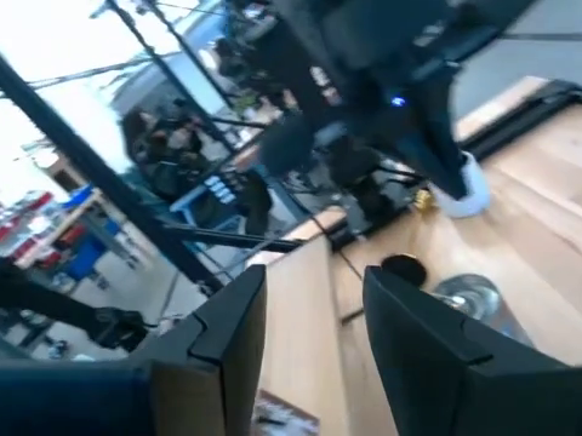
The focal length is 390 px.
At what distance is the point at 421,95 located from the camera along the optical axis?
23.8 centimetres

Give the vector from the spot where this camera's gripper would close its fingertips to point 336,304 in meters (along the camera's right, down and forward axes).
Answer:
(0.039, 0.072, 0.301)

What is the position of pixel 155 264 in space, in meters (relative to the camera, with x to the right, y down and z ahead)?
(-1.555, 0.536, 4.486)

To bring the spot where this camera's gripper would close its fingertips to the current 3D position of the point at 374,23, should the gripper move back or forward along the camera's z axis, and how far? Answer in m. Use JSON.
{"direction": "forward", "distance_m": 0.075}

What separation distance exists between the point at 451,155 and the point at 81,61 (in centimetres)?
463.3

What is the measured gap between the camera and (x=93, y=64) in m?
4.012

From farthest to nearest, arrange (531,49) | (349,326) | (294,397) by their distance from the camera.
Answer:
(531,49) → (349,326) → (294,397)

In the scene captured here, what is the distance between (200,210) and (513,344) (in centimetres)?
230.2

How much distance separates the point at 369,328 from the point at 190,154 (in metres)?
2.230

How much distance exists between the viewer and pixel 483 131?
721mm

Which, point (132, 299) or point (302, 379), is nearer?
point (302, 379)

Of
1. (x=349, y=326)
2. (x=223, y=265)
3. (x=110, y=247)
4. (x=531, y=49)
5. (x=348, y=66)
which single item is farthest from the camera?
(x=110, y=247)

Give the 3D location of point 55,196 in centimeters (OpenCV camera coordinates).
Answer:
(-291.6, -26.2, 477.0)

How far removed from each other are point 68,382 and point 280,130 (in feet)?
0.695

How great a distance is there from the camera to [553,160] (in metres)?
0.583

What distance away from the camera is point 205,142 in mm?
2231

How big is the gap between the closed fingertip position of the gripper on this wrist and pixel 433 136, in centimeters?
17.2

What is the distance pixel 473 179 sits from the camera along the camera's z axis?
1.909ft

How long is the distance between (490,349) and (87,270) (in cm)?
516.1

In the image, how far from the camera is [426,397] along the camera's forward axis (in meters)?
0.072

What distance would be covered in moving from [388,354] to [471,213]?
0.575 meters

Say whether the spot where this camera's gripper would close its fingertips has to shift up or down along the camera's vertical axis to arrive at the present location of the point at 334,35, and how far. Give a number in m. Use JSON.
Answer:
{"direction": "up", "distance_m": 0.110}

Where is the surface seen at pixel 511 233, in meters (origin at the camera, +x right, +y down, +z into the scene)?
(0.293, 0.020, 0.528)

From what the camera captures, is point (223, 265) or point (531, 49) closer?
point (223, 265)

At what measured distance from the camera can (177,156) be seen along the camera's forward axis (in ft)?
7.296

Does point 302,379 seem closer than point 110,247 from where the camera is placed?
Yes

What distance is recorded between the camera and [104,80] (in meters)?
4.087
